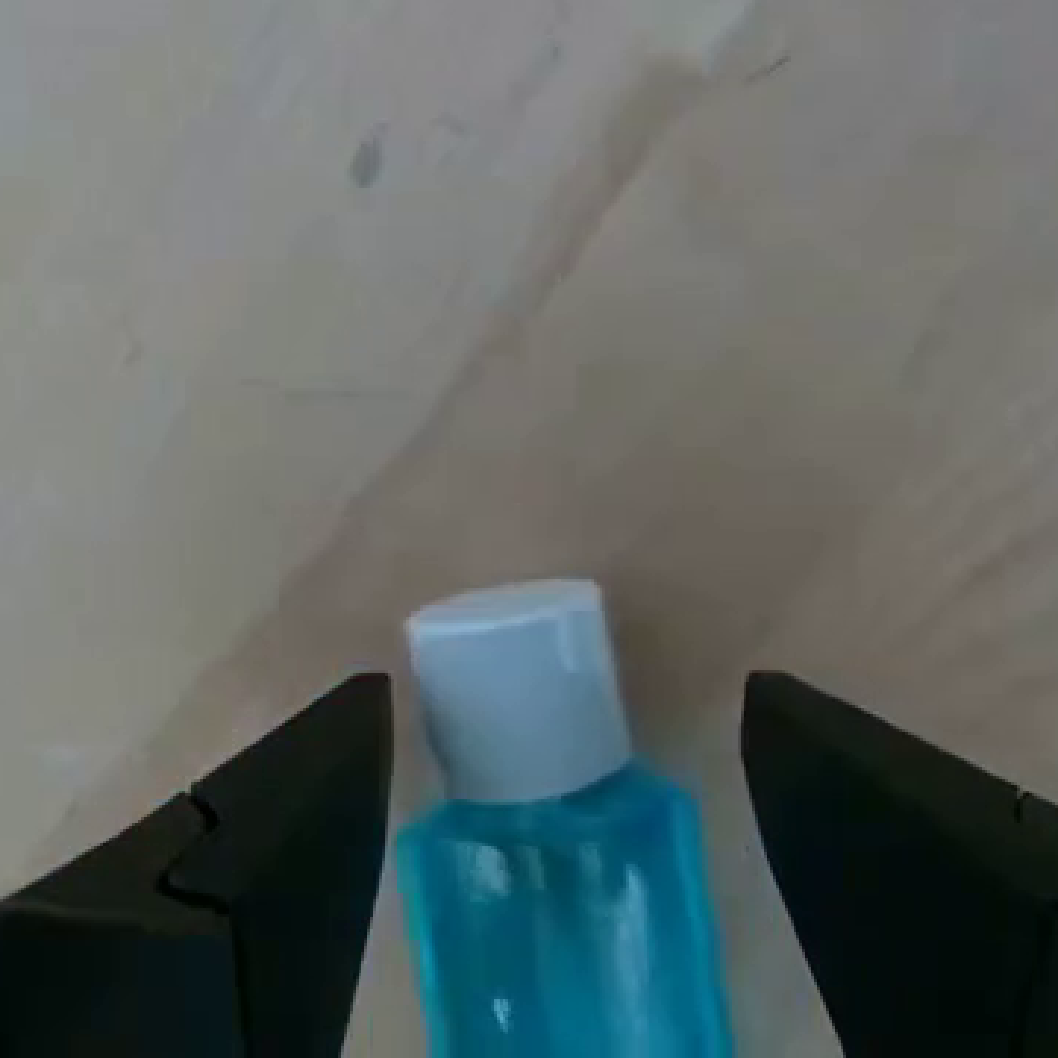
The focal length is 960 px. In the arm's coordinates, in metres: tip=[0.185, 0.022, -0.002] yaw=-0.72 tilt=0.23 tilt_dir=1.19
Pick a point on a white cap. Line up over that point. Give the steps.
White cap: at (512, 683)
Spot straight below the gripper: (562, 704)
Gap right in the image ≈ -0.006 m
Gap up in the image ≈ 0.004 m
Image right, in the arm's axes = (cos(yaw), sin(yaw)) = (cos(-0.72), sin(-0.72)) = (0.752, -0.659)
Image up, in the arm's axes = (-sin(yaw), cos(yaw)) = (0.659, 0.752)
Move = gap right × image right + gap up × image up = -0.006 × (0.752, -0.659) + 0.004 × (0.659, 0.752) = (-0.002, 0.007) m
Goal = tip + move = (0.185, 0.022) + (-0.002, 0.007) = (0.183, 0.029) m
Length of the move = √((-0.002)² + 0.007²) = 0.007 m
Already lined up (within 0.02 m)? 0.007 < 0.02, so yes
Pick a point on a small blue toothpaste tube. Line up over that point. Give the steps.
Small blue toothpaste tube: at (551, 880)
Spot straight below the gripper: (562, 704)
Gap right in the image ≈ -0.002 m
Gap up in the image ≈ -0.019 m
Image right, in the arm's axes = (cos(yaw), sin(yaw)) = (cos(-0.72), sin(-0.72)) = (0.752, -0.659)
Image up, in the arm's axes = (-sin(yaw), cos(yaw)) = (0.659, 0.752)
Move = gap right × image right + gap up × image up = -0.002 × (0.752, -0.659) + (-0.019) × (0.659, 0.752) = (-0.014, -0.013) m
Goal = tip + move = (0.185, 0.022) + (-0.014, -0.013) = (0.171, 0.009) m
Length of the move = √((-0.014)² + (-0.013)²) = 0.019 m
Already lined up (within 0.02 m)? 0.019 < 0.02, so yes
